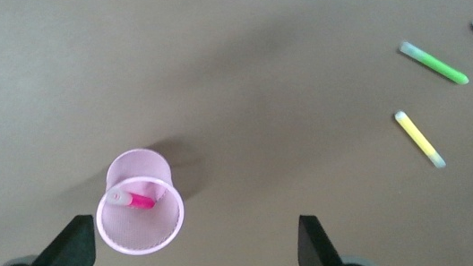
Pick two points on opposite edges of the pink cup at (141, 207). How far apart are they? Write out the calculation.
True size ≈ 12.2 cm
Edges: (129, 253), (157, 153)
Size in pixels = √((157 − 129)² + (253 − 153)²) = 104 px
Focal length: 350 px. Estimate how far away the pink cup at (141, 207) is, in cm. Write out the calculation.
Distance = focal length × true size ÷ size in pixels = 350 × 12.2 ÷ 104 = 41.1 cm
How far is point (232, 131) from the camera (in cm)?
47.4
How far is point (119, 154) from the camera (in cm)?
44.4
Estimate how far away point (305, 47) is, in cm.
47.5
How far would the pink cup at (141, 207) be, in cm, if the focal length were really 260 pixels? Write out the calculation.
Distance = focal length × true size ÷ size in pixels = 260 × 12.2 ÷ 104 = 30.5 cm
